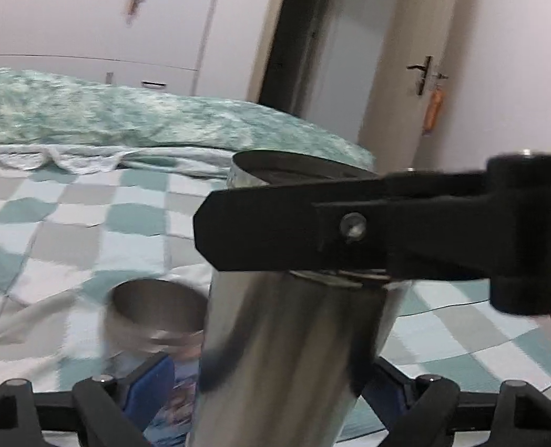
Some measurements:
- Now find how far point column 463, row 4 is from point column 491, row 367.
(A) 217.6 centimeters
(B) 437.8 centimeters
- A
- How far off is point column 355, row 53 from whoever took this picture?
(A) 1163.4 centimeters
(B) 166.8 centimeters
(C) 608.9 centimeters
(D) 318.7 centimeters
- D
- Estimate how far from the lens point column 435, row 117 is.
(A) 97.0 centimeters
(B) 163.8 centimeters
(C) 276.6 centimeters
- B
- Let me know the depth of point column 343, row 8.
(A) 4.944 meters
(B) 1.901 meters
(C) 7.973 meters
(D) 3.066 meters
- D
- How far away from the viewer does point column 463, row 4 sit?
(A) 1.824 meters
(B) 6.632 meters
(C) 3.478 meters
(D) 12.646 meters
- A
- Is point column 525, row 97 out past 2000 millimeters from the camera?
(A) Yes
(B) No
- B
